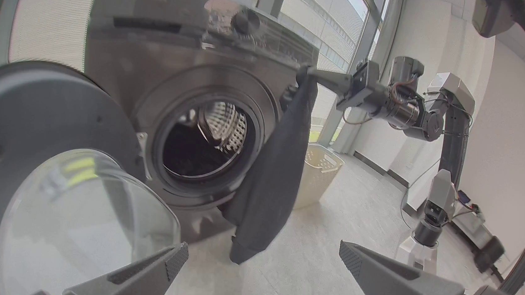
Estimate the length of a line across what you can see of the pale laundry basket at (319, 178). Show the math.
True size ~ 40.0 cm
Endpoints: (314, 202), (327, 148)
Apparent size = sqrt((327 - 314)**2 + (202 - 148)**2) = 56 px
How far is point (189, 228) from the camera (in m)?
0.558
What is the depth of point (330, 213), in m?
1.081
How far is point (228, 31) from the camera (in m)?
0.267
